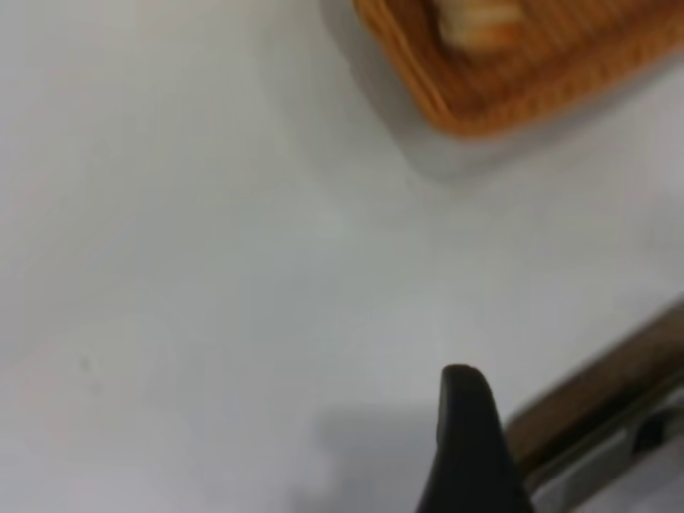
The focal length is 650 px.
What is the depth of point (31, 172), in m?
0.507
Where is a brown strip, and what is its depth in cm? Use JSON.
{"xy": [599, 395], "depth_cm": 130.8}
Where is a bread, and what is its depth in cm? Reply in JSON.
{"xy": [476, 20], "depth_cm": 44.5}
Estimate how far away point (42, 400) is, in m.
0.472
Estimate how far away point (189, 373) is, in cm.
46.9
